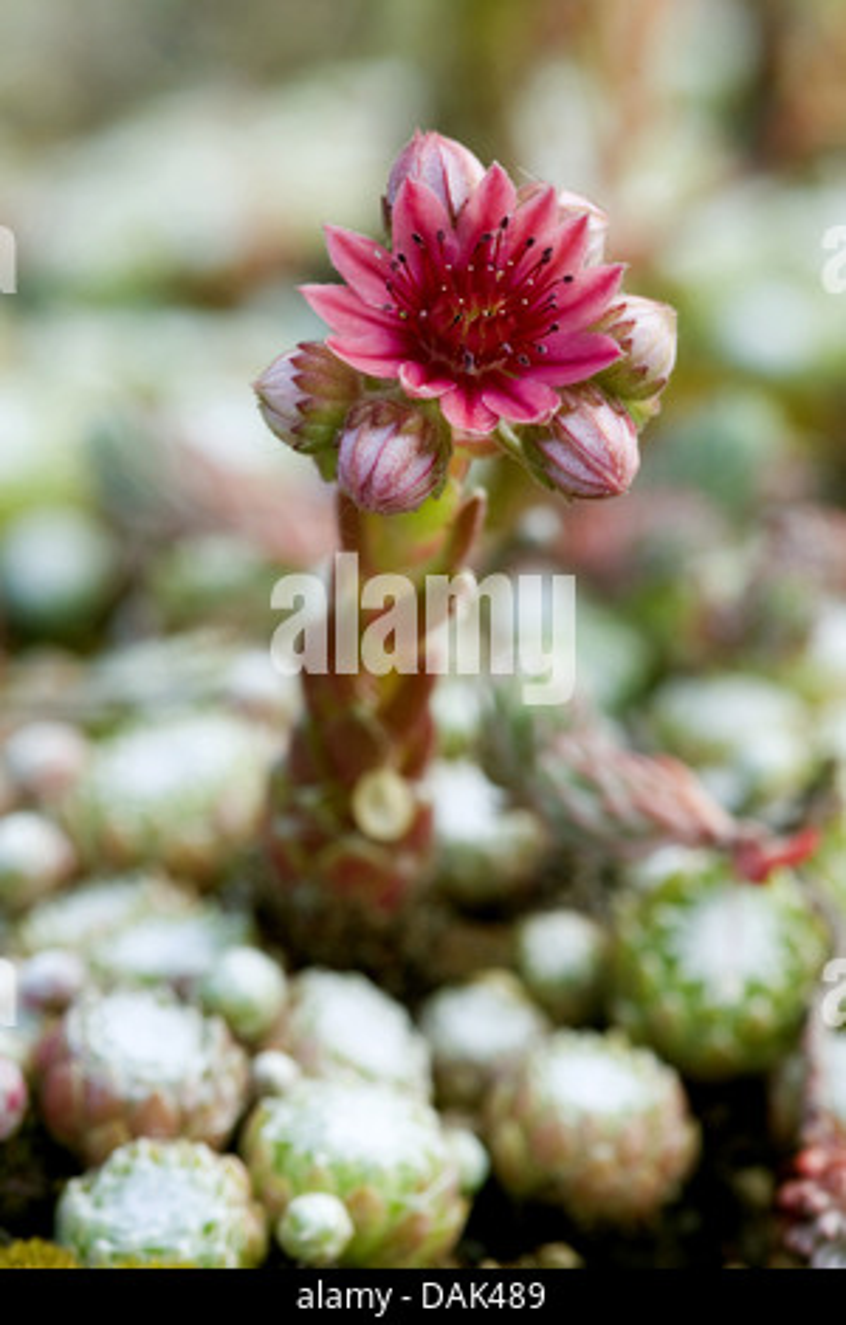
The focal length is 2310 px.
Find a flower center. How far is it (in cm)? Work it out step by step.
Position in the image: (477, 303)
Endpoints: (387, 291), (556, 308)
Size in pixels = √((556 - 387)² + (308 - 291)²) = 170 px
Actual size ≈ 1.0 cm
Depth = focal length × actual size / size in pixels = 2310 × 1.0 / 170 = 13.6 cm
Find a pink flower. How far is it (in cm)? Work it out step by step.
Position in the image: (472, 300)
Endpoints: (308, 286), (616, 342)
Size in pixels = √((616 - 308)² + (342 - 286)²) = 313 px
Actual size ≈ 1.9 cm
Depth = focal length × actual size / size in pixels = 2310 × 1.9 / 313 = 14.0 cm
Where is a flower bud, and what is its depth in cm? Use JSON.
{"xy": [308, 398], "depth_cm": 13.7}
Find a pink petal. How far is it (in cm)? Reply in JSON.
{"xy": [348, 311], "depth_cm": 13.9}
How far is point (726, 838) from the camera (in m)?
0.170
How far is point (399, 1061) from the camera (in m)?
0.163
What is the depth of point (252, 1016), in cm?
16.2
